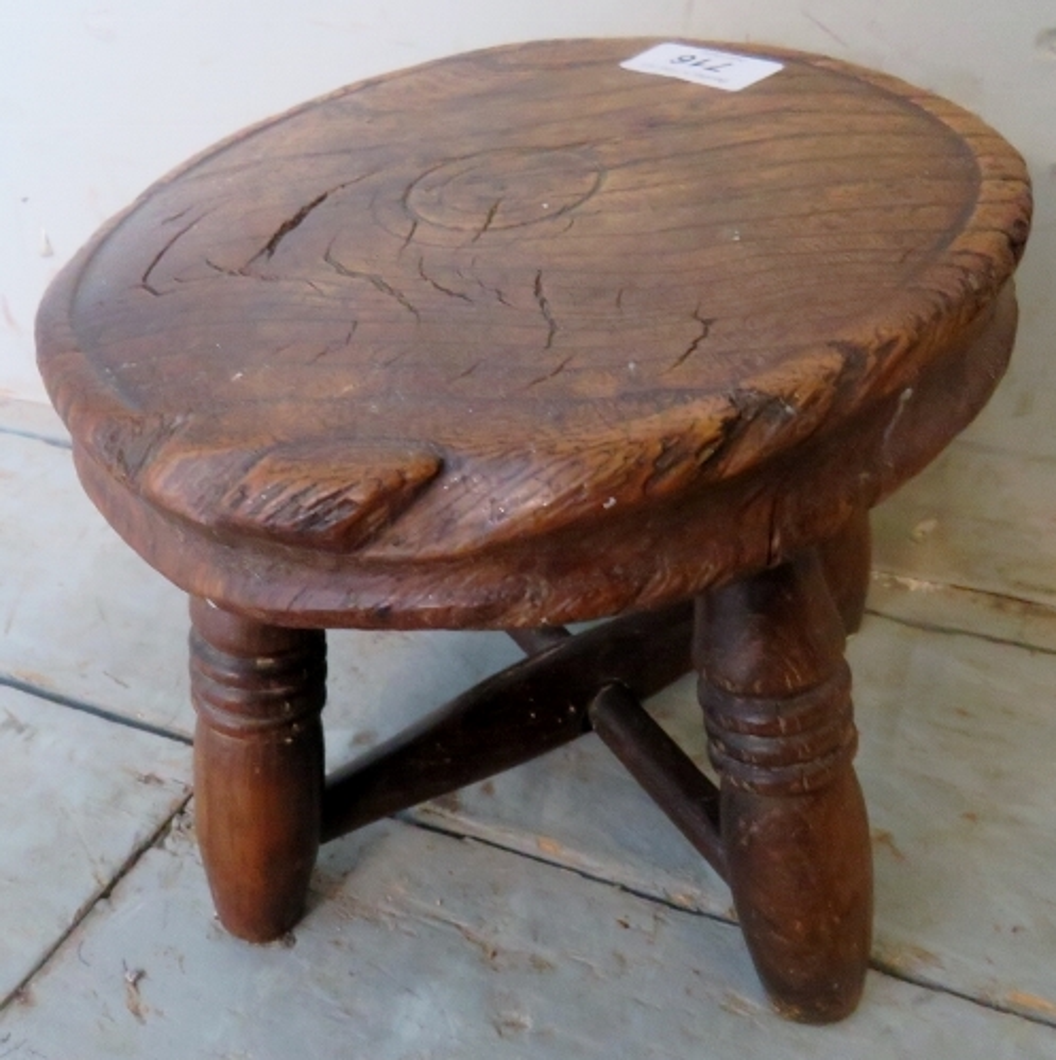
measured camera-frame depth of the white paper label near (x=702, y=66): 60.1 cm
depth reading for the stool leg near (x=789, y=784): 50.3 cm
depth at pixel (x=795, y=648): 48.9 cm
